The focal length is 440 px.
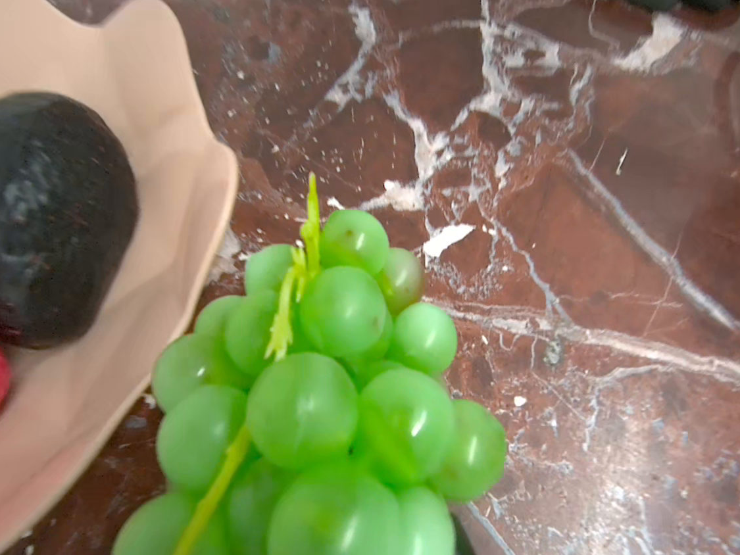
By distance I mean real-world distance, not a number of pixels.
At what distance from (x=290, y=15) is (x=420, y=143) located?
0.443ft

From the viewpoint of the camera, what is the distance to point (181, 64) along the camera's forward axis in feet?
0.614

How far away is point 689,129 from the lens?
0.237 meters

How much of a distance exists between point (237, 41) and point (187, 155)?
0.136m

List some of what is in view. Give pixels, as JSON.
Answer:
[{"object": "grapes", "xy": [307, 414]}]

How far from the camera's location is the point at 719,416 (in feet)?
0.553

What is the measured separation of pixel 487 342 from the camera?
18.9 centimetres

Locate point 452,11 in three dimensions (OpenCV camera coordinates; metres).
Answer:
(0.056, -0.164, 0.293)

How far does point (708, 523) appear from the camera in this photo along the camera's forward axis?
0.500ft

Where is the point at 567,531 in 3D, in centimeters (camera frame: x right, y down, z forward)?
(7.2, 8.6, 15.4)

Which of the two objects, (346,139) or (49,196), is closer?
(49,196)

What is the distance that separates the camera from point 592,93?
253 millimetres

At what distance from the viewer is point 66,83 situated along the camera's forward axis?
22.3 centimetres

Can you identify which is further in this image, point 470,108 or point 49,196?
point 470,108

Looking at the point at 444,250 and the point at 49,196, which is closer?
the point at 49,196

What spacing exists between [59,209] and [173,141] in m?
0.051

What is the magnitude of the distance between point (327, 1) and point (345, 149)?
125 millimetres

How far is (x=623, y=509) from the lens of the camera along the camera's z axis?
156 mm
